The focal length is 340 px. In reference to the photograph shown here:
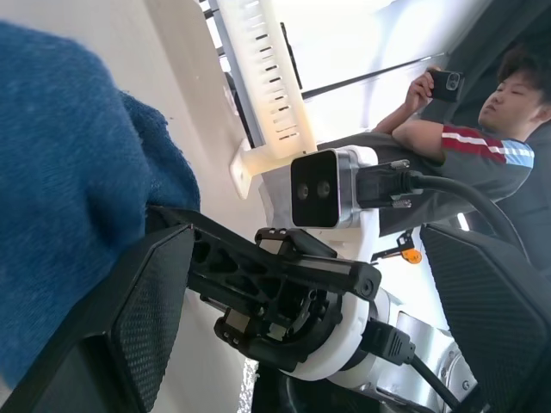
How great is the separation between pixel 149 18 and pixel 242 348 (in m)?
0.276

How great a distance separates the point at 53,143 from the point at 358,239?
129mm

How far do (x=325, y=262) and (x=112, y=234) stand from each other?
3.32 inches

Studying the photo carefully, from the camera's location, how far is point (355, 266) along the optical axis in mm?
136

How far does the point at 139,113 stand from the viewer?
4.25 inches

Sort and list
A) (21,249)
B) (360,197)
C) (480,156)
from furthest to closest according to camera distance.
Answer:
(480,156), (360,197), (21,249)

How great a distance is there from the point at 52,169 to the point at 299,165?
0.121 metres

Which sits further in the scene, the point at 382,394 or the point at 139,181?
the point at 382,394

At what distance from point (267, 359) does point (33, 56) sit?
12.6cm

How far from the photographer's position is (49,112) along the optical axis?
70 millimetres

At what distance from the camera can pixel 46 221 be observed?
74 mm

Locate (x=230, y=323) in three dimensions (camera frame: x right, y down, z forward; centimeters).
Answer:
(-2.0, 5.0, 14.8)

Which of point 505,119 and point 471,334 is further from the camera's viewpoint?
point 505,119

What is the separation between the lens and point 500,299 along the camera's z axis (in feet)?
0.214

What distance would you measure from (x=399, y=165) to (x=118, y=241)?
0.391 ft

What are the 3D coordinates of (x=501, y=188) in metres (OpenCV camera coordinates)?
(0.624, -0.052, 0.924)

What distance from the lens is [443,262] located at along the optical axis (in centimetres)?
8.7

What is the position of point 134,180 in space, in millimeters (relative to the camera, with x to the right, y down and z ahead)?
(-36, -7, 88)

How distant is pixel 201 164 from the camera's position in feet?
0.987

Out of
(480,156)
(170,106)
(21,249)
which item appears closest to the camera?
(21,249)

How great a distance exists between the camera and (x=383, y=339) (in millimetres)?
158

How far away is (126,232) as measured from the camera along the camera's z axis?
0.304 feet

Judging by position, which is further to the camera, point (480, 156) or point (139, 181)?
point (480, 156)
